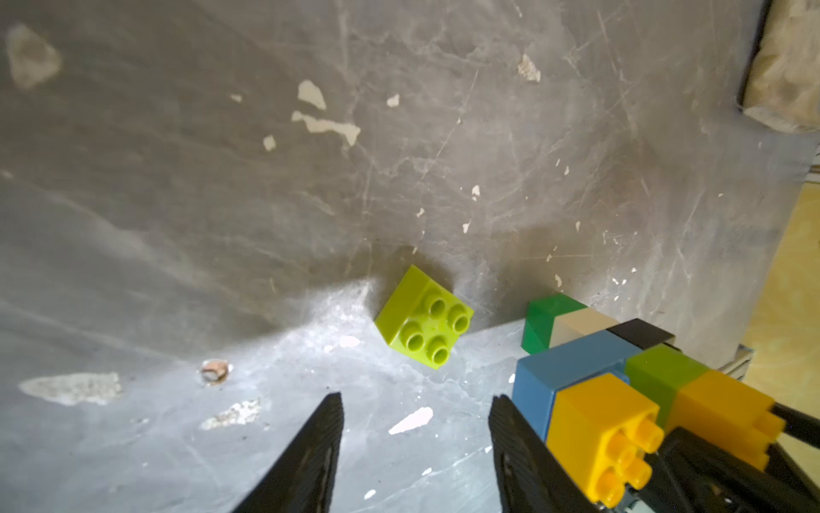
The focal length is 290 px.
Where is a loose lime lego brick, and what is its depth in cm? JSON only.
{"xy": [423, 318], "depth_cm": 12.1}
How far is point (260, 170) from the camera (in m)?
0.098
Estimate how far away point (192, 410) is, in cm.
10.9
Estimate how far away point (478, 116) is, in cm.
13.0
